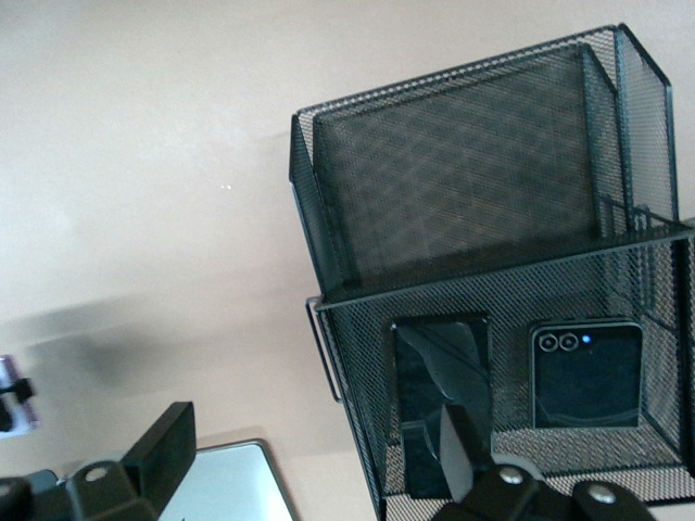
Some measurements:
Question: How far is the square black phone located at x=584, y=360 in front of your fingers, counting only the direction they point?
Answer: around 4.7 in

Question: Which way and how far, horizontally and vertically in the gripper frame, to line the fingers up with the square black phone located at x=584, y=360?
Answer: right by 6.8 in, down by 0.9 in

